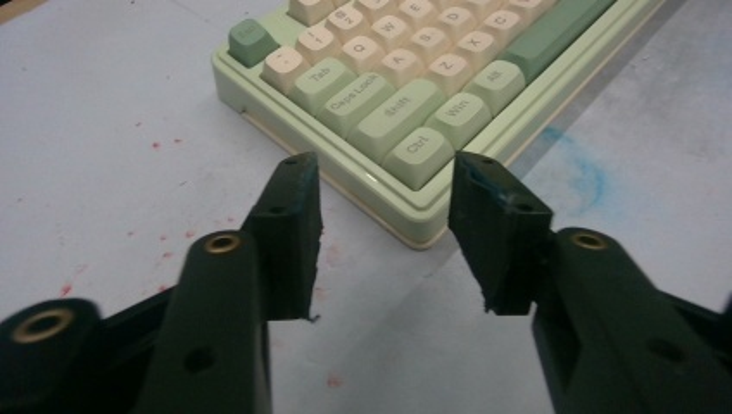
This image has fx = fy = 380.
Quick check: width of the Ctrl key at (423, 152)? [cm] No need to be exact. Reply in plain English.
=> A gripper closing on the Ctrl key at (423, 152) needs an opening of about 2 centimetres.
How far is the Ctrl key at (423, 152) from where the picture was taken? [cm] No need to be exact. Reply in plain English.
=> The camera is separated from the Ctrl key at (423, 152) by 13 centimetres.
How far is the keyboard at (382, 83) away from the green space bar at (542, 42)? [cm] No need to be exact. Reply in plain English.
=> A string stretched from the keyboard at (382, 83) to the green space bar at (542, 42) would measure 7 centimetres.
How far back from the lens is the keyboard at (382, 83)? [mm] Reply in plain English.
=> The distance between the lens and the keyboard at (382, 83) is 154 millimetres.
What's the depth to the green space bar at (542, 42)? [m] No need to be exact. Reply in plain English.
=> Looking through the camera, the green space bar at (542, 42) is about 0.16 metres away.
